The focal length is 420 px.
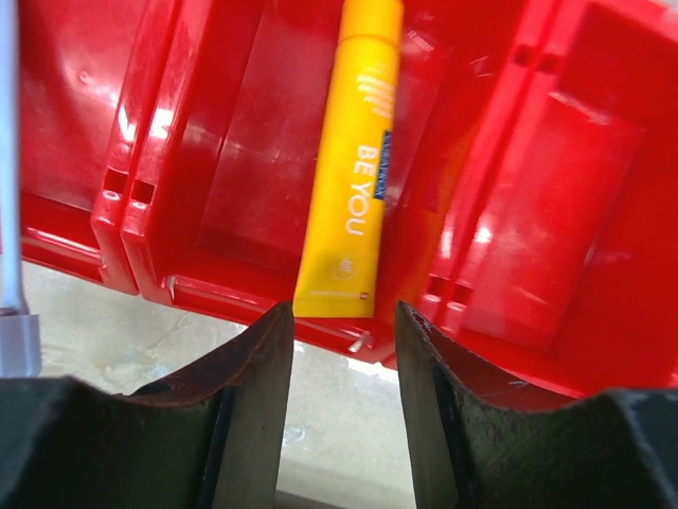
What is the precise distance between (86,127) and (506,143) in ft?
0.649

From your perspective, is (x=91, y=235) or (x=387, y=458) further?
(x=387, y=458)

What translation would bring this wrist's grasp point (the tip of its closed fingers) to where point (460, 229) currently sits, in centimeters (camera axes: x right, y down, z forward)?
(4.4, -3.0, 0.9)

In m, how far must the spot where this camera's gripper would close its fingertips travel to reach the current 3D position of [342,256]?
0.047

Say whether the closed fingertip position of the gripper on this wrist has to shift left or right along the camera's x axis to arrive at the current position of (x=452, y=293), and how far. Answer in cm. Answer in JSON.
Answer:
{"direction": "right", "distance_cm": 4.2}

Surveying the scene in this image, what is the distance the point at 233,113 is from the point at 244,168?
27 millimetres

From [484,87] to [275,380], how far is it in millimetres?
131

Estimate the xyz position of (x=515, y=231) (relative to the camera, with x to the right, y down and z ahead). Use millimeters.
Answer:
(97, -17, 241)

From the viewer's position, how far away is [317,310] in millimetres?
191

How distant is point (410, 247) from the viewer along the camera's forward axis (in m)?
0.186

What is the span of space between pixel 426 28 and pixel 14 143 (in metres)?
0.195

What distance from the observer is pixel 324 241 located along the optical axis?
0.189 m

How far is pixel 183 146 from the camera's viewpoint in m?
0.150

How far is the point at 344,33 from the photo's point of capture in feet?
0.622

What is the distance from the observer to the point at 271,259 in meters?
0.228

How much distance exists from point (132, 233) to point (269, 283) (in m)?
0.074

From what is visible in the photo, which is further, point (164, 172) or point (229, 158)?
point (229, 158)

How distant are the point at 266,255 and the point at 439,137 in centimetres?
10.8

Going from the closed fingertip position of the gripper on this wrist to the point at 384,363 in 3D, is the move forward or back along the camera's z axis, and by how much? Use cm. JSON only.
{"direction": "forward", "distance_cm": 5.4}

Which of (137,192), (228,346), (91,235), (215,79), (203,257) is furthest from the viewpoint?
(203,257)

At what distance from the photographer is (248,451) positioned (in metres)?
0.080

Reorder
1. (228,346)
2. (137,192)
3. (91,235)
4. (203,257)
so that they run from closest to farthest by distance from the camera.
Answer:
(228,346) < (137,192) < (91,235) < (203,257)

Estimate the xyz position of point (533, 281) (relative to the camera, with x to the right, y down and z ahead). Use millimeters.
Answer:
(111, 12, 248)

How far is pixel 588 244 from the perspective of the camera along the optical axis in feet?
0.807

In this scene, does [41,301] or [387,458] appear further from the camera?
[387,458]

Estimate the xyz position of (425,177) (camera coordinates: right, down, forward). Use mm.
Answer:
(36, -39, 194)

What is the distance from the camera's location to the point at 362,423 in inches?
10.15
